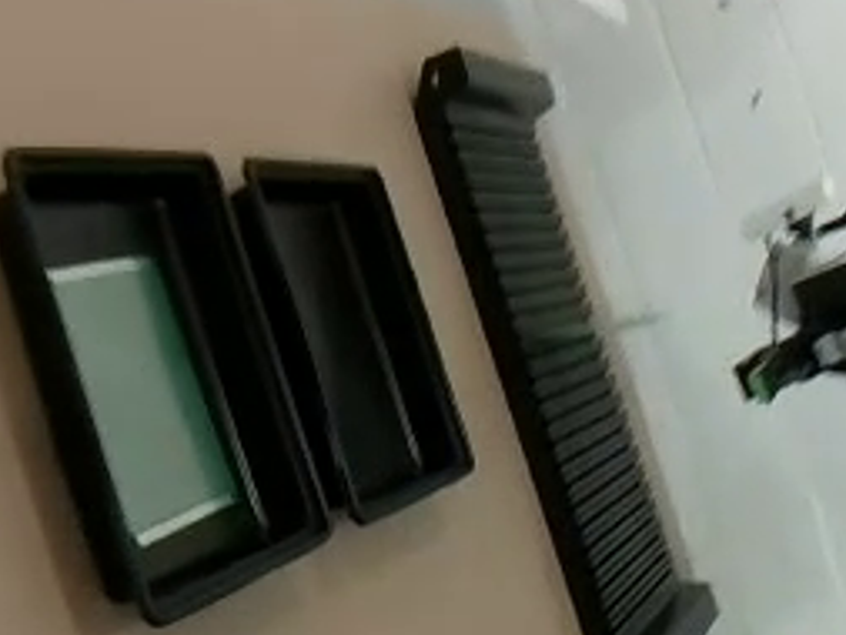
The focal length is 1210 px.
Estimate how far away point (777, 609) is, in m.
2.012
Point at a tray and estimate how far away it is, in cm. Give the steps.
Location: (118, 248)
Edges: (88, 152), (226, 592)
Apparent span = √((226 - 88)² + (592 - 152)²) = 461 px
True span ≈ 18.7 cm
Depth = focal length · true span / apparent span = 1210 · 18.7 / 461 = 49.1 cm
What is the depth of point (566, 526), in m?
0.832
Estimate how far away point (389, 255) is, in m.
0.668
